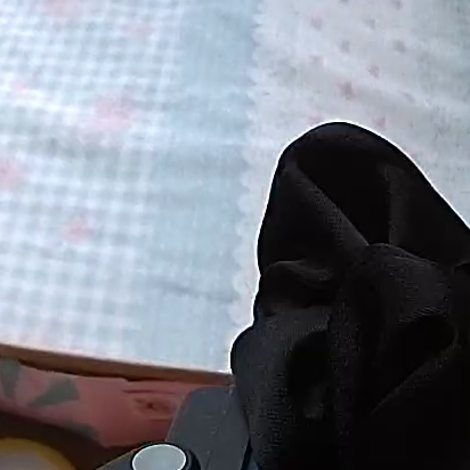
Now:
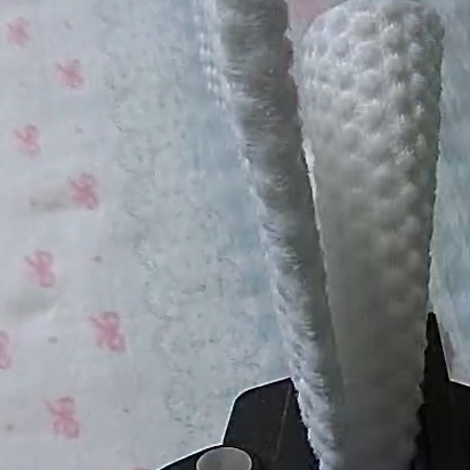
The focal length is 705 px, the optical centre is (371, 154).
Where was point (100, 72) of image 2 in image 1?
hidden
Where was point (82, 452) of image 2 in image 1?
hidden
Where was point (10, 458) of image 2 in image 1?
hidden
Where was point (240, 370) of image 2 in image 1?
out of view
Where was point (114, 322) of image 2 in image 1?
hidden
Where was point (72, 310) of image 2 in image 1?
hidden
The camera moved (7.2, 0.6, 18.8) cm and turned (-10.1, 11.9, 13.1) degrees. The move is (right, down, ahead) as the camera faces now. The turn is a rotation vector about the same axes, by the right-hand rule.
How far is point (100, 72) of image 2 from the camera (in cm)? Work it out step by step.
Match in image 1: hidden, so can't triangulate
Depth ≈ 30.3 cm
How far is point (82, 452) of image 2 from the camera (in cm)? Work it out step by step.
Match in image 1: hidden, so can't triangulate
Depth ≈ 22.4 cm
